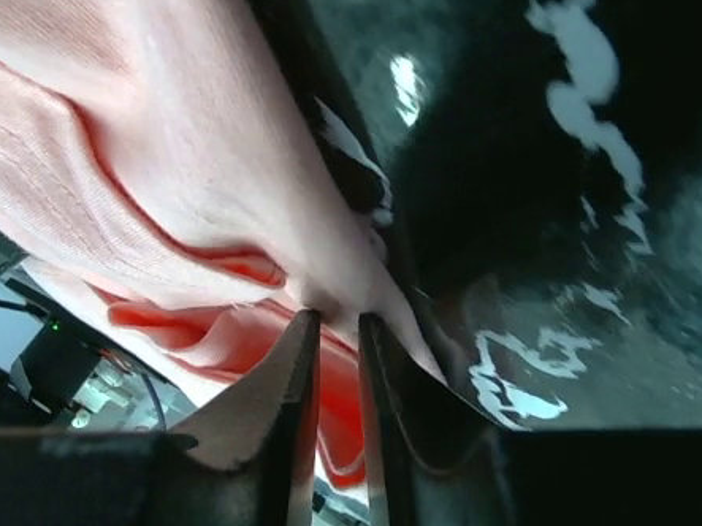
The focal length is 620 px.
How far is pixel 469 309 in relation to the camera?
0.391 feet

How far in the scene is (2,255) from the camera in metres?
0.256

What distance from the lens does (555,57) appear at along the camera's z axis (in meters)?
0.060

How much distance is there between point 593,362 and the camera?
11.1 cm

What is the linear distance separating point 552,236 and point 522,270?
0.012 meters

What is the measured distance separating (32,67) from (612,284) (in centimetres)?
9.8

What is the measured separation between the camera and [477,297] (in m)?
0.114

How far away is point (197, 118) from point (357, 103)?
26 mm

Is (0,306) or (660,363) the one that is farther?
(0,306)

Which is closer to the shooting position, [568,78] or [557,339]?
[568,78]

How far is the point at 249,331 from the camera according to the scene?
17.4 cm

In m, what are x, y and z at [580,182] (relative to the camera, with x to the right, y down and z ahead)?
(0.027, -0.010, 0.074)

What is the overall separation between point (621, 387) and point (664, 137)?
2.57 inches

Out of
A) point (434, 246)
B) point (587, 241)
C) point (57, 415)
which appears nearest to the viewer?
point (587, 241)

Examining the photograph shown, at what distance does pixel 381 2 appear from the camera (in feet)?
0.216

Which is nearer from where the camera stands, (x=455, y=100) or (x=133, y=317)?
(x=455, y=100)

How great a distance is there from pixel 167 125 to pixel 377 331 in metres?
0.056

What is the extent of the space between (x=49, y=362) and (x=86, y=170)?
0.496 metres

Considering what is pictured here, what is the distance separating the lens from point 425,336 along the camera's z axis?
0.475 ft

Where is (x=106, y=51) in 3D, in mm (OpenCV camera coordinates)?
(-37, -32, 91)

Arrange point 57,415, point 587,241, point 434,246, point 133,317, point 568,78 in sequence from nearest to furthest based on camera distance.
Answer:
point 568,78 → point 587,241 → point 434,246 → point 133,317 → point 57,415

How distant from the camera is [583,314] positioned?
0.099 metres

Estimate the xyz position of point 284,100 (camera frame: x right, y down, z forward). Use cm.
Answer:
(-0.9, -2.3, 8.7)
